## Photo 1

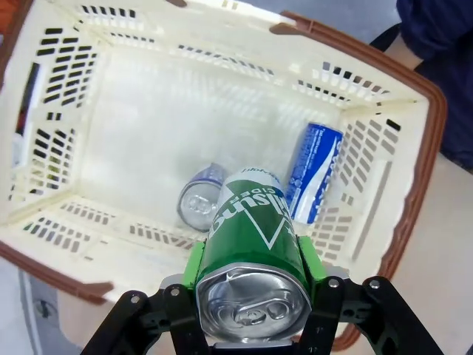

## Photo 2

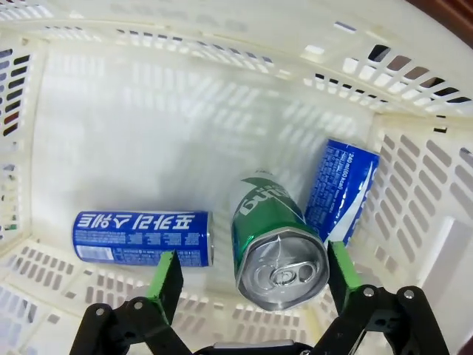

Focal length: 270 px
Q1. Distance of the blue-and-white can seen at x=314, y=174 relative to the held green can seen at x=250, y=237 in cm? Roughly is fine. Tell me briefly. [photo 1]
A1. I get 24 cm.

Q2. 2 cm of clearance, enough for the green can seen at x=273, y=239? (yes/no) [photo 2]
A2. no

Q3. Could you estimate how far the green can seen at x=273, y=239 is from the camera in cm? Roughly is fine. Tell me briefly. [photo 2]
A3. 13 cm or so.

